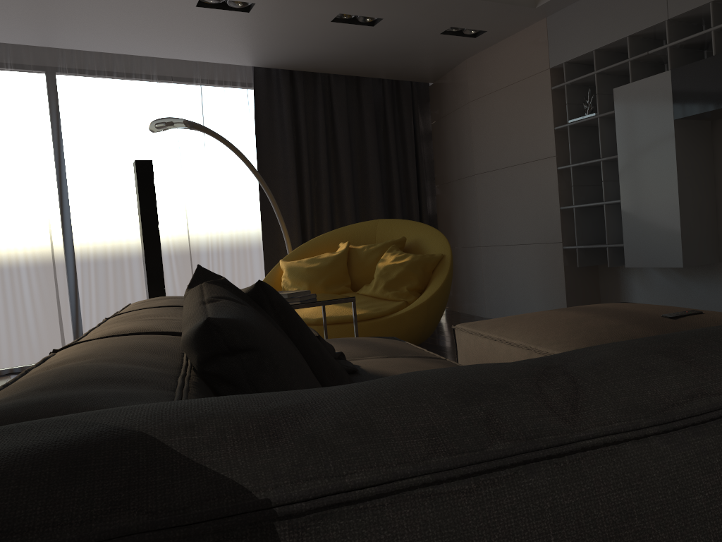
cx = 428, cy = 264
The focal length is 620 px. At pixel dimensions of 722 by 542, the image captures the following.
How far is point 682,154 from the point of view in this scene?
4057 millimetres

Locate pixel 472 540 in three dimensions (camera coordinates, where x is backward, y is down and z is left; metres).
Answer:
(-0.42, 0.19, -0.03)

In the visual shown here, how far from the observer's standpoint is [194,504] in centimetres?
38

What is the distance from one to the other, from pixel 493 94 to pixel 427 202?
1632mm

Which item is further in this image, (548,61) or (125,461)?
(548,61)

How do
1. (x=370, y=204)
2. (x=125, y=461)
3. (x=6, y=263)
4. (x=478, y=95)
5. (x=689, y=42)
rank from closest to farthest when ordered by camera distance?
(x=125, y=461) → (x=689, y=42) → (x=6, y=263) → (x=478, y=95) → (x=370, y=204)

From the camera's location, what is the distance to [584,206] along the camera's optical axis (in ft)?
15.7

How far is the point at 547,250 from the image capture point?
5190 millimetres

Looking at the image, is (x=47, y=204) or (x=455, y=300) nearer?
(x=47, y=204)

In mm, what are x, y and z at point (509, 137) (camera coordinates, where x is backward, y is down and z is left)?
(-5490, -1122, -711)

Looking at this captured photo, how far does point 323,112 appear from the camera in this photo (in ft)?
20.2

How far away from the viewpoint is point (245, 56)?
5.34 meters

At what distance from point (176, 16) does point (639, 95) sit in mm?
3249

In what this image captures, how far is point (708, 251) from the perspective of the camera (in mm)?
4191

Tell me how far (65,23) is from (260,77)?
5.92ft

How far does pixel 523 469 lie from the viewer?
0.45 metres

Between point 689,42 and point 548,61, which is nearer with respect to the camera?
point 689,42

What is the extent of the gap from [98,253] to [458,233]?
11.1 feet

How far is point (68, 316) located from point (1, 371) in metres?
0.62

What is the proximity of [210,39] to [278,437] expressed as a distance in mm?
5041

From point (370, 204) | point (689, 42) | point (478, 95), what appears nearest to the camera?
point (689, 42)

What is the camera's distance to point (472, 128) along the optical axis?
5.96m

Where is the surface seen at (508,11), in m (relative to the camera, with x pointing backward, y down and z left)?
(-4.76, -1.94, -0.61)
